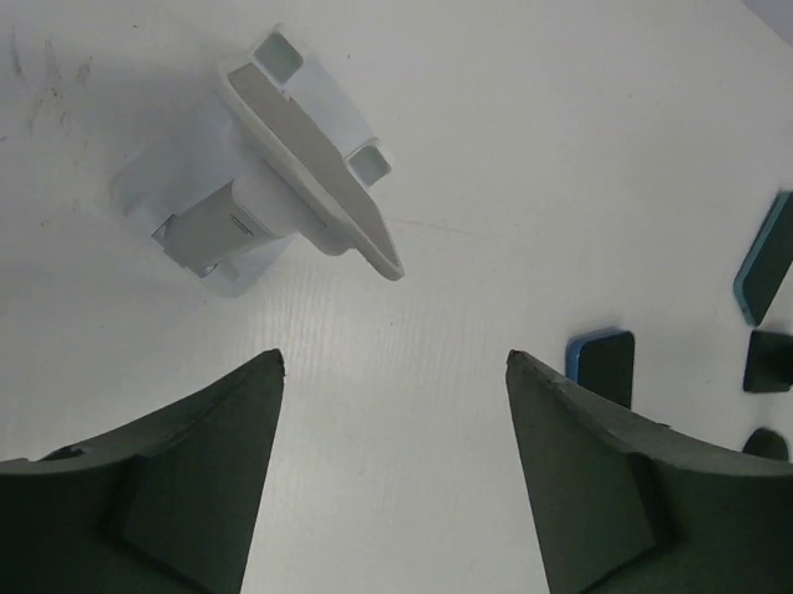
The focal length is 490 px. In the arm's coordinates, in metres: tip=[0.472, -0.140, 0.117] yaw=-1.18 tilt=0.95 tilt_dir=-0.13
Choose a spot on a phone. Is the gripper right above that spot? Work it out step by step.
Phone: pixel (601, 355)
Spot straight below the gripper: (276, 323)
Offset right in the image: about 0.240 m
Offset up in the image: about -0.042 m
Image right, in the arm's axes = (cos(yaw), sin(yaw)) = (cos(-1.18), sin(-1.18)) = (0.381, -0.925)
Image up, in the arm's axes = (-sin(yaw), cos(yaw)) = (0.925, 0.381)
Move = offset right * image right + offset up * image up = 0.240 * (0.381, -0.925) + (-0.042) * (0.925, 0.381) = (0.053, -0.238) m
New position = tip + move = (0.472, -0.140) + (0.053, -0.238) = (0.525, -0.378) m
Length of the move = sqrt(0.053^2 + (-0.238)^2) = 0.244 m
Lined up (within 0.02 m)? 0.244 >= 0.02, so no
